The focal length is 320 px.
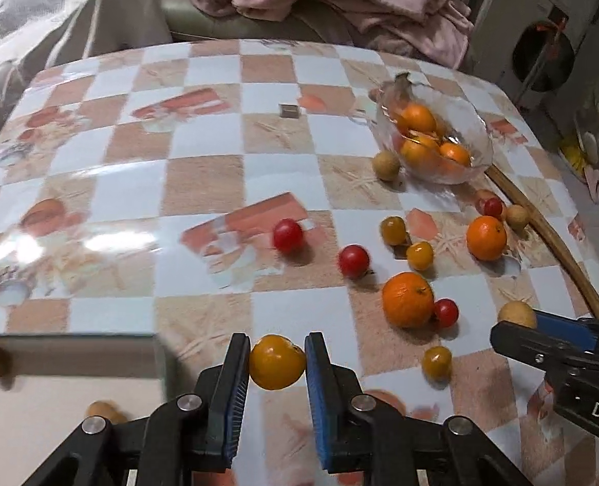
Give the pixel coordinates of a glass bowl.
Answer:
(478, 151)

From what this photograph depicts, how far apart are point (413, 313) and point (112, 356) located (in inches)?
7.49

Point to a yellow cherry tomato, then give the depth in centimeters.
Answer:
(277, 362), 10.6 centimeters

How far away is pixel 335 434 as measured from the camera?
2.71 inches

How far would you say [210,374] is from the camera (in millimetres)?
92

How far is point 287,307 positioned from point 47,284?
182 mm

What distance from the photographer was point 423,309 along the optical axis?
0.613ft

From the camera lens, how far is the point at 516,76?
1341mm

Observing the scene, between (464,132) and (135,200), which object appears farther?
(464,132)

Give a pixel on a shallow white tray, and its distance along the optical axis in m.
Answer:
[69,388], 0.147 m

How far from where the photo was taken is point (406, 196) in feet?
0.88

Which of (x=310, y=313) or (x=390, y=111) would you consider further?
(x=390, y=111)

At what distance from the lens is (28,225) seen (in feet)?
0.66

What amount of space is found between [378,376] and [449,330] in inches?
2.68

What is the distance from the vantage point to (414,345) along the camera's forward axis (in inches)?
7.93

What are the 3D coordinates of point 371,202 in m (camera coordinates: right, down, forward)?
(0.060, -0.034, 0.258)

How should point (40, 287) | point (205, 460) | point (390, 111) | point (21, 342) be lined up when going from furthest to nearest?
point (390, 111)
point (40, 287)
point (21, 342)
point (205, 460)

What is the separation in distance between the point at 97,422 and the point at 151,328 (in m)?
0.13

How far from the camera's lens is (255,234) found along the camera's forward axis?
0.744ft

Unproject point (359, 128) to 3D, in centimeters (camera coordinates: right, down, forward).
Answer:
(6.3, -11.8, 30.9)
